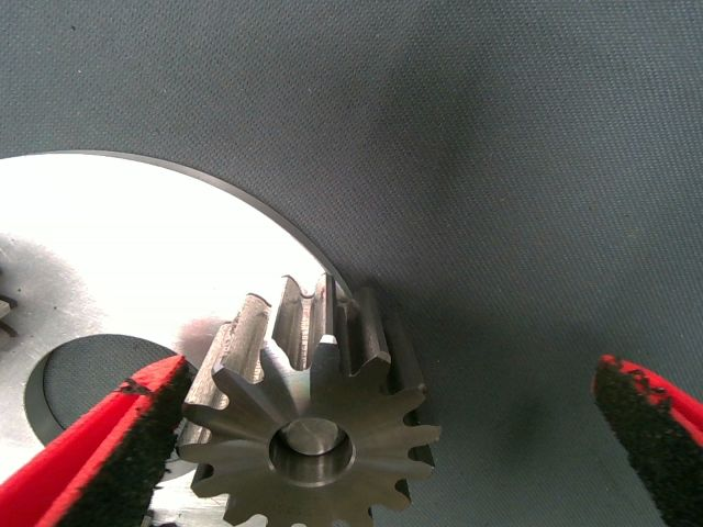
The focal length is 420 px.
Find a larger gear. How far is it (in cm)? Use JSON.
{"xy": [313, 441], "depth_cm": 8.6}
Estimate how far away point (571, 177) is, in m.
0.106
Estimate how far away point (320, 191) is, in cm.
10.0
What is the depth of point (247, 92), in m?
0.092
